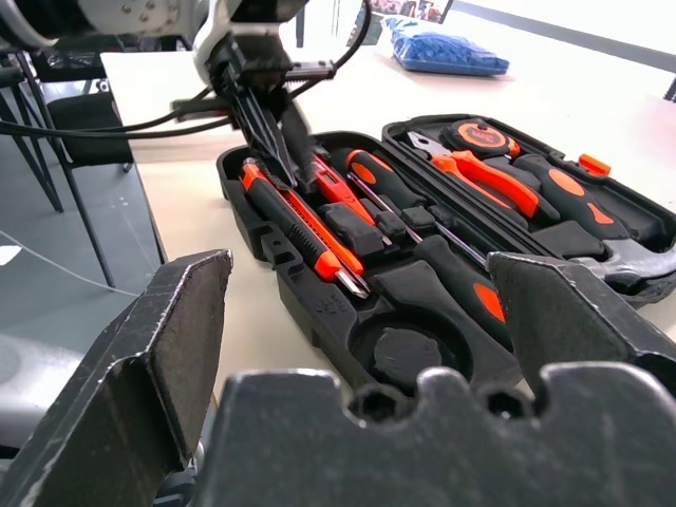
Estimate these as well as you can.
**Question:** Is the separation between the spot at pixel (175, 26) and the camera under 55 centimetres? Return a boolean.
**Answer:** true

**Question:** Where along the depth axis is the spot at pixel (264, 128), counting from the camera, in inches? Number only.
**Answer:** 10.4

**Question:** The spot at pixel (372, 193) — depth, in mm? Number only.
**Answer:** 304

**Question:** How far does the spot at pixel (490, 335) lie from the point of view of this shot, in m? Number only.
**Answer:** 0.212

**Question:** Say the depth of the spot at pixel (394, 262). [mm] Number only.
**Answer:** 262

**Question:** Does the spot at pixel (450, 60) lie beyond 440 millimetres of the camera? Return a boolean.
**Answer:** true

